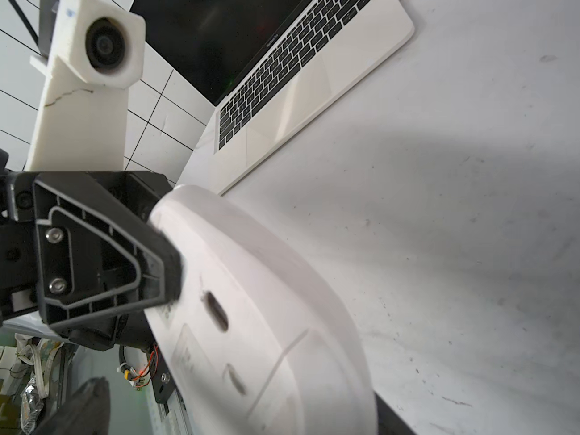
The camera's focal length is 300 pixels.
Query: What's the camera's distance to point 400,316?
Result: 22.2 cm.
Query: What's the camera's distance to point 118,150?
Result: 13.3 cm.
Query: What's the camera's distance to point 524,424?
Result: 16.9 cm.
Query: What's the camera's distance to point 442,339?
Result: 20.2 cm.
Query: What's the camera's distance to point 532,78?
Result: 22.9 cm.
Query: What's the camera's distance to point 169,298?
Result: 8.7 cm.
